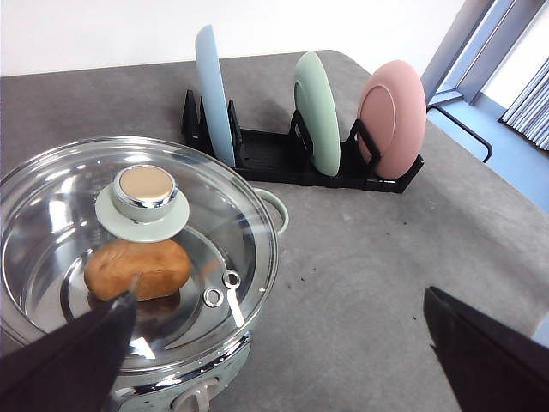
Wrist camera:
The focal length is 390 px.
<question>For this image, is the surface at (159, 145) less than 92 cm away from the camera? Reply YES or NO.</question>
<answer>YES</answer>
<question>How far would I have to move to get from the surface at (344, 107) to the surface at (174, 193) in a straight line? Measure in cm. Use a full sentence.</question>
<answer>The 3D distance between the surface at (344, 107) and the surface at (174, 193) comes to 68.4 cm.</answer>
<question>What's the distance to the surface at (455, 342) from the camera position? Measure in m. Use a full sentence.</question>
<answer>The surface at (455, 342) sits 0.095 m from the camera.</answer>
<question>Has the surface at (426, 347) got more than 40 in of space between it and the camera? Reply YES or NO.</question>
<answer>NO</answer>
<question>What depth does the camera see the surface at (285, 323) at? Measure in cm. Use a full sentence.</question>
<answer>Seen from the camera, the surface at (285, 323) lies at a depth of 47.6 cm.</answer>
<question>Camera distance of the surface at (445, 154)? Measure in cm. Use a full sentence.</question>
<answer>From the lens, the surface at (445, 154) is about 90.7 cm away.</answer>
